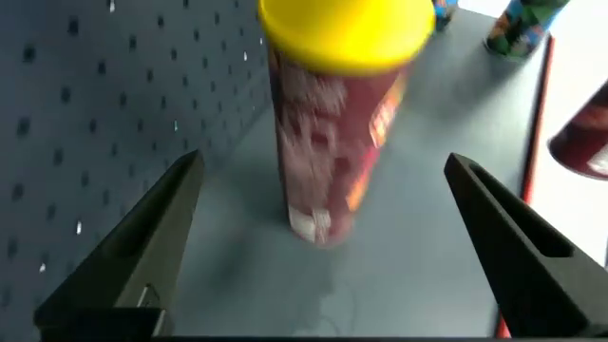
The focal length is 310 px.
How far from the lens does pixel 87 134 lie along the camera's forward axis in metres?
0.196

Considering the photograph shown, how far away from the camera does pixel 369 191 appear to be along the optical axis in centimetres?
31.3

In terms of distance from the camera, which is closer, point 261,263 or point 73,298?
point 73,298

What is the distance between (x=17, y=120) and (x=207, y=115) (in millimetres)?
149

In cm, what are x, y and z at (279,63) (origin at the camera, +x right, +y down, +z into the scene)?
(-1.1, -5.2, 14.0)

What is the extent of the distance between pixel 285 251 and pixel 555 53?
1.529 feet

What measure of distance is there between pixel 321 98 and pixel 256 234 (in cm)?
18.4

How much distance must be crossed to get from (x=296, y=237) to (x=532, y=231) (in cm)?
21.8

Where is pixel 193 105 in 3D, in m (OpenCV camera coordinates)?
(-0.097, -0.064, 0.273)

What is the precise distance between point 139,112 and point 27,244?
107mm

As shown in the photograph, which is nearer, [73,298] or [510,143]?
[73,298]

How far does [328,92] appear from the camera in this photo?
5.47 inches

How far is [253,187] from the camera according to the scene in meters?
0.322

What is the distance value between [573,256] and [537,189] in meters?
0.287

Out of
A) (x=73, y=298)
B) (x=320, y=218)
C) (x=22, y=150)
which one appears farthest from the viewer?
(x=320, y=218)

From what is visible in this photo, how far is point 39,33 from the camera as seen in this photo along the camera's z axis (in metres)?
0.154

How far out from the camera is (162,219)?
8.9 cm

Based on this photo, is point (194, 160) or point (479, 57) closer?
point (194, 160)

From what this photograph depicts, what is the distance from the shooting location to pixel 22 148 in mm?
166

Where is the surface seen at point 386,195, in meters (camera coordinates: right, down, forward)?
(0.082, 0.016, 0.310)

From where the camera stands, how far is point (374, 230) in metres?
0.291

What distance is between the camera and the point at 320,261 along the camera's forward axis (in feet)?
0.910

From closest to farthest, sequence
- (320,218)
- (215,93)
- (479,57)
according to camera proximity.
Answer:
1. (320,218)
2. (215,93)
3. (479,57)
